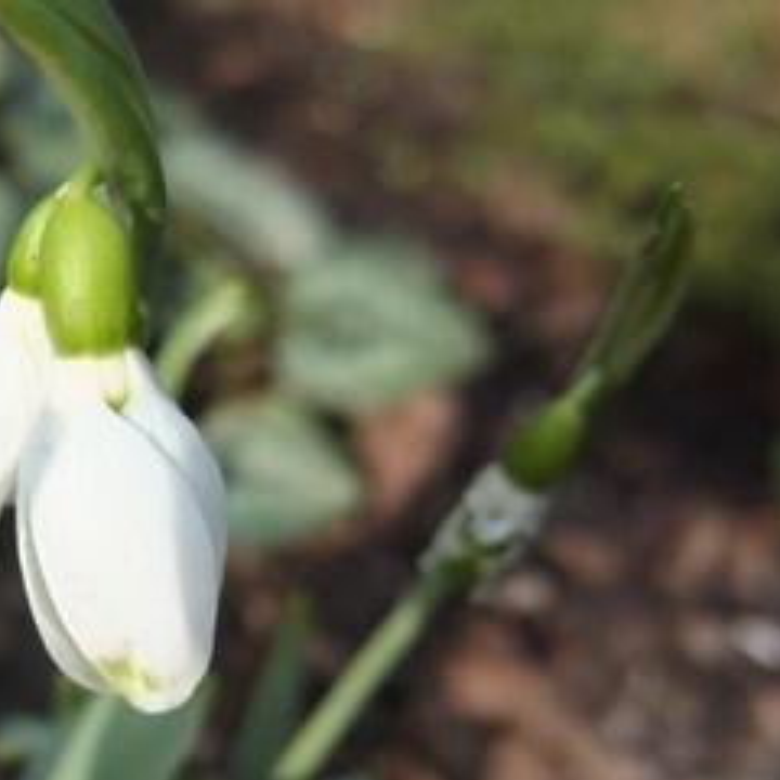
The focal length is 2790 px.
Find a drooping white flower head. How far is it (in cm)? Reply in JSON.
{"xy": [79, 459], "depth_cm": 15.9}
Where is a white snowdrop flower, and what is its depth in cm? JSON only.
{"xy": [121, 531], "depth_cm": 15.6}
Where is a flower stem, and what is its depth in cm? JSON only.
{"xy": [362, 677], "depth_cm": 21.5}
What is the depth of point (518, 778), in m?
0.277
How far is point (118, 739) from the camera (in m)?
0.207
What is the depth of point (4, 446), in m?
0.168
